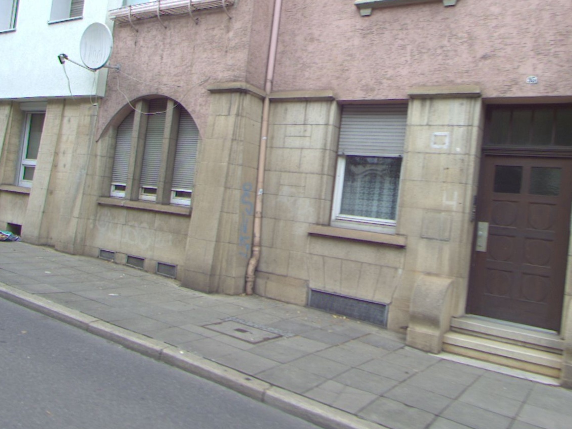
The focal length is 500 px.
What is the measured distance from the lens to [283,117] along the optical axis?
8.09m

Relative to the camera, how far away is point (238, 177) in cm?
788

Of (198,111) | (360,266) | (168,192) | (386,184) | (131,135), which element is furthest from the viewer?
(131,135)

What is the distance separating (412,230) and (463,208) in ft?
2.45

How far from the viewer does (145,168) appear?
940 centimetres

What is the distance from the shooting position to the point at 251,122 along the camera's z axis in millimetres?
8033

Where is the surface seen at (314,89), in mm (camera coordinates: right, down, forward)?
(463, -1904, 7845)

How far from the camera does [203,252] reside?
25.7 feet

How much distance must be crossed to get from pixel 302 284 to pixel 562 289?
11.7ft

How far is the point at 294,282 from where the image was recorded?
775 cm

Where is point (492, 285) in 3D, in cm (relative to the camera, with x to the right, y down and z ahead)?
(275, 91, 648)

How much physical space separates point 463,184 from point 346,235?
1.80 m

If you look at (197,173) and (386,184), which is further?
(197,173)

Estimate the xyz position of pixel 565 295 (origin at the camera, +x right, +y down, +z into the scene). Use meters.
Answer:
(3.44, 0.96, 5.96)

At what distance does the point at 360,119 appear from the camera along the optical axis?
763cm

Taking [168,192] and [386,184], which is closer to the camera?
[386,184]

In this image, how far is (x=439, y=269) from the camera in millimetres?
6503

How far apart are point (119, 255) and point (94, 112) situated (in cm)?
278

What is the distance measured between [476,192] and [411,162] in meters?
0.95

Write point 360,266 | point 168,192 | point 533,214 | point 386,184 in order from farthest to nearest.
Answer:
1. point 168,192
2. point 386,184
3. point 360,266
4. point 533,214

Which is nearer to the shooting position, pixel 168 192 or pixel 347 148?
pixel 347 148

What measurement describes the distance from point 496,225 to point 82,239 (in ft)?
24.6

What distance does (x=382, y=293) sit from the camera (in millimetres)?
6949
